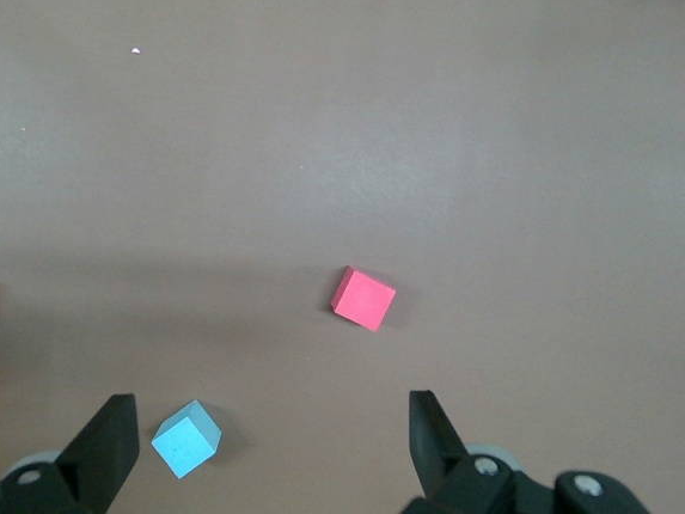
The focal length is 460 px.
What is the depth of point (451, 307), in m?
0.644
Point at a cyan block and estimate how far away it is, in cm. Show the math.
Position in the image: (187, 439)
Edge pixels: (163, 457), (211, 421)
Span in pixels = sqrt((211 - 163)^2 + (457 - 421)^2) = 60 px
Physical span ≈ 7.4 cm
Depth = focal length * physical span / span in pixels = 460 * 7.4 / 60 = 56.7 cm
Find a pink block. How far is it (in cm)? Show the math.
Position in the image: (362, 299)
Edge pixels: (339, 287), (387, 311)
Span in pixels = sqrt((387 - 339)^2 + (311 - 287)^2) = 54 px
Physical span ≈ 6.7 cm
Depth = focal length * physical span / span in pixels = 460 * 6.7 / 54 = 57.1 cm
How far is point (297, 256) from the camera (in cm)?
63.8
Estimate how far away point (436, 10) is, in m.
0.627
